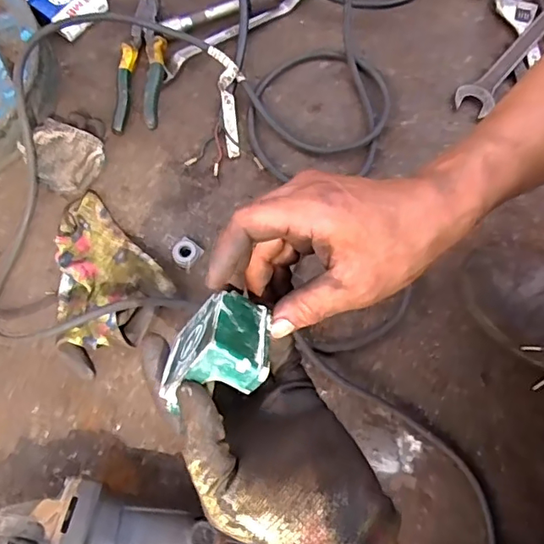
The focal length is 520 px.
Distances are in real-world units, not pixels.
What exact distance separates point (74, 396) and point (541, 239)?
1.692 feet

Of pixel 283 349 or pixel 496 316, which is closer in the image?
pixel 283 349

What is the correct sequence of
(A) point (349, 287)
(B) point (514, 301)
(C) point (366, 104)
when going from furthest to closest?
(C) point (366, 104) > (B) point (514, 301) > (A) point (349, 287)

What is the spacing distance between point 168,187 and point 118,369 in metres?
0.200

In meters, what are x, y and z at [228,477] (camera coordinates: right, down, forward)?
(-0.023, 0.107, 0.270)

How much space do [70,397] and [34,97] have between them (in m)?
0.314

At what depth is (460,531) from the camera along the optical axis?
19.41 inches

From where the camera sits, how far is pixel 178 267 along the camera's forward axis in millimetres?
546

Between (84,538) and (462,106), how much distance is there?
0.580 meters

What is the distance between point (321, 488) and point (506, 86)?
0.526 metres

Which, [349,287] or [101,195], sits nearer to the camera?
[349,287]

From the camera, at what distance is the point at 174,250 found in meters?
0.534

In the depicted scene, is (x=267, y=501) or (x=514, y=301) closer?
(x=267, y=501)

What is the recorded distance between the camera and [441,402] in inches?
20.60

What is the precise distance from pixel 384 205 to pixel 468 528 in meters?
0.358

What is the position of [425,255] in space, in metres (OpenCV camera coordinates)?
(0.092, -0.010, 0.312)

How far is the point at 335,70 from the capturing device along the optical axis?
24.10 inches

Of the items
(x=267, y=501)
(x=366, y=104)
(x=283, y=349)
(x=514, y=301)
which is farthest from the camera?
(x=366, y=104)

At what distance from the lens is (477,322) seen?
21.12 inches

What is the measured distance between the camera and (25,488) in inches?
19.12

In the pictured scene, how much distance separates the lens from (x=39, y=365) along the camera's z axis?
511 mm

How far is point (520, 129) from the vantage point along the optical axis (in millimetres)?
320

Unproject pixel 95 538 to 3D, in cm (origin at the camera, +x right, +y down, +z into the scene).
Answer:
(-14.2, 21.4, 41.6)
